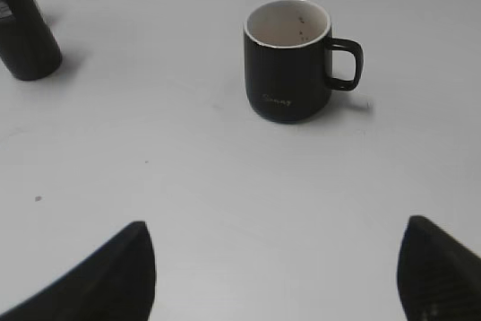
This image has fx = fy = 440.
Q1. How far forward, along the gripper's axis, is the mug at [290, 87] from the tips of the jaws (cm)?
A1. 29.6 cm.

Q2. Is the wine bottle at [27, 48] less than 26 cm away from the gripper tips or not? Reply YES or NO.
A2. NO.

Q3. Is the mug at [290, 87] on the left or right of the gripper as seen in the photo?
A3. Right.

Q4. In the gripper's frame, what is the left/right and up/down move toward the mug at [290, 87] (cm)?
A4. Right: 1.6 cm, down: 3.1 cm.

